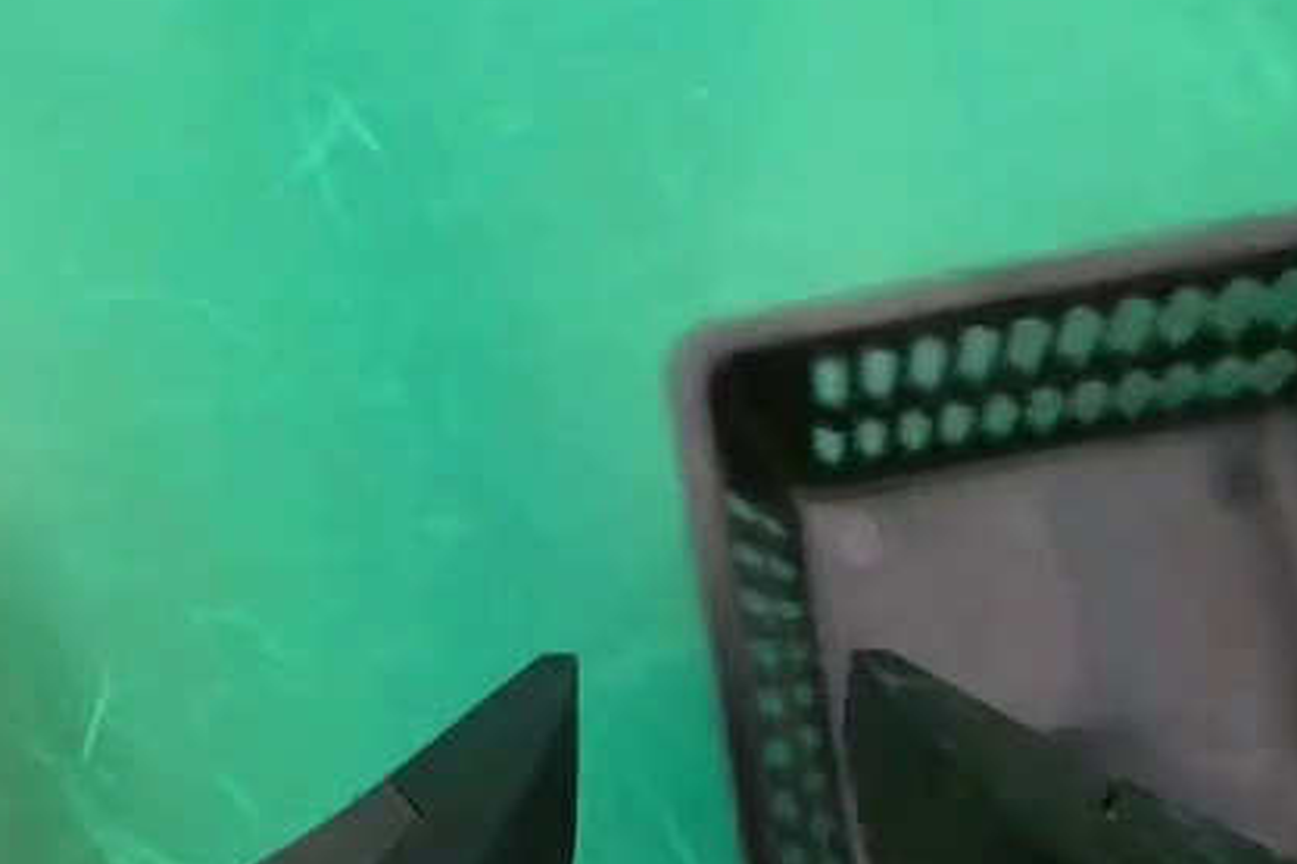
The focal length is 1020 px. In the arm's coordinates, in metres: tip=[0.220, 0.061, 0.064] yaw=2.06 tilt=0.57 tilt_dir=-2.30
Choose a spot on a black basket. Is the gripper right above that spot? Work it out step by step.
Black basket: at (1180, 478)
Where the gripper would land: (731, 694)
Error right in the picture ≈ 0.072 m
Error up in the picture ≈ 0.038 m
Picture right, in the arm's axes = (cos(yaw), sin(yaw)) = (cos(2.06), sin(2.06)) = (-0.470, 0.883)
Picture up, in the arm's axes = (-sin(yaw), cos(yaw)) = (-0.883, -0.470)
Move = error right × picture right + error up × picture up = 0.072 × (-0.470, 0.883) + 0.038 × (-0.883, -0.470) = (-0.067, 0.046) m
Target = tip + move = (0.220, 0.061) + (-0.067, 0.046) = (0.153, 0.107) m
Distance to move = √((-0.067)² + 0.046²) = 0.081 m
Lined up (within 0.02 m)? 0.081 ≥ 0.02, so no
